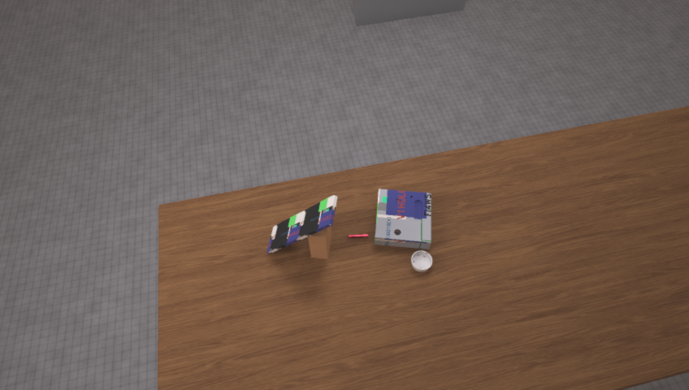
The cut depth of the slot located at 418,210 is 0.5 centimeters.
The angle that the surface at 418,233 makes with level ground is 0 deg.
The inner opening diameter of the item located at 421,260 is 3.8 centimeters.
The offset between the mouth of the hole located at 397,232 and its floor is 1.4 centimeters.
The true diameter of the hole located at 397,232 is 1.3 centimeters.
